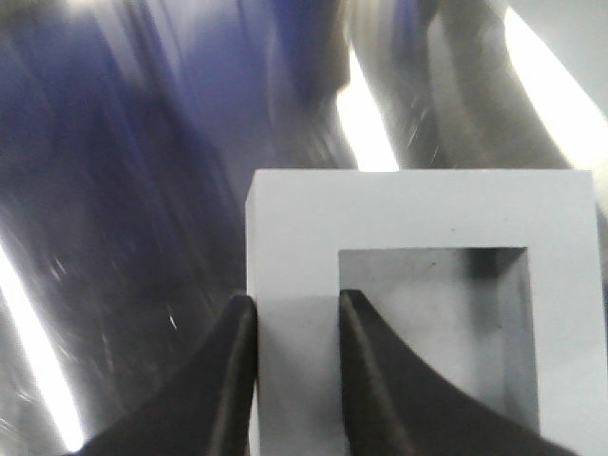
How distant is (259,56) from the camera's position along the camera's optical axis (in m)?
0.394

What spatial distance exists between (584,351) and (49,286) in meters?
0.282

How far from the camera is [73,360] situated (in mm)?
274

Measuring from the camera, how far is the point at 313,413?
0.109 m

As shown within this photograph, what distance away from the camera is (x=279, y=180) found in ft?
0.378

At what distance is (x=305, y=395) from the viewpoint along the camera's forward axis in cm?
11.0

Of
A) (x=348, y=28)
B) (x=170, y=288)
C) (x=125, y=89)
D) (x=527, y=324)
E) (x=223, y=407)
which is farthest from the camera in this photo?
(x=348, y=28)

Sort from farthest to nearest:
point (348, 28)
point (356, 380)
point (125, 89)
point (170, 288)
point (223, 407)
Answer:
point (348, 28), point (125, 89), point (170, 288), point (356, 380), point (223, 407)

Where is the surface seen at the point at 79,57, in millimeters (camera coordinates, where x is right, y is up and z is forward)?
(-169, 120, 376)

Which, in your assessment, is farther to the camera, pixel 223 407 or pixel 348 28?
pixel 348 28

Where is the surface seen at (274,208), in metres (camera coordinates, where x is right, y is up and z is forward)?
(-0.005, 0.000, 0.114)

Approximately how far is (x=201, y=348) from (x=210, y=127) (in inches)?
11.24

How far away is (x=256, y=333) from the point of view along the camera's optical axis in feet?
0.358

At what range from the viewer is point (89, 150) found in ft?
1.113

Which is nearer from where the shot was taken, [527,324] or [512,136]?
[527,324]

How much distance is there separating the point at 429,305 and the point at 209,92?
0.958 ft

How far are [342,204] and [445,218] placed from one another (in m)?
0.026

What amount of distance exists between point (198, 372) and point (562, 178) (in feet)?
0.332

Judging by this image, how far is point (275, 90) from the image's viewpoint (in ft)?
1.252

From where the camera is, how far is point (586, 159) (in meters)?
0.386

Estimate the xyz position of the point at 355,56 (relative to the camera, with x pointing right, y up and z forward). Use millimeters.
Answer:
(54, 130, 403)

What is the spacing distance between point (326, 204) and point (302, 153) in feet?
0.808

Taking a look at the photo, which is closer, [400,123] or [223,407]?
[223,407]
